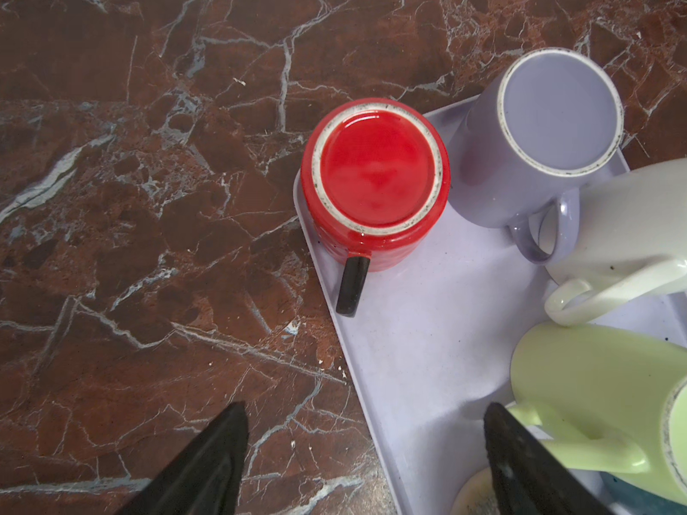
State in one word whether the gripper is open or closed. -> Open
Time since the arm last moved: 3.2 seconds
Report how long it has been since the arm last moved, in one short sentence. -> It has been 3.2 seconds since the arm last moved.
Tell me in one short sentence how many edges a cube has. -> A cube has 12 edges.
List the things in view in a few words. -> Several mugs, a tray, a marble surface, gripper fingers
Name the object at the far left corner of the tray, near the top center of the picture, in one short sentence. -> It is an upside-down red mug.
Quick one: depth of the glossy red mug at (378, 178)? Use a full sentence. -> The depth of the glossy red mug at (378, 178) is 6.0 inches.
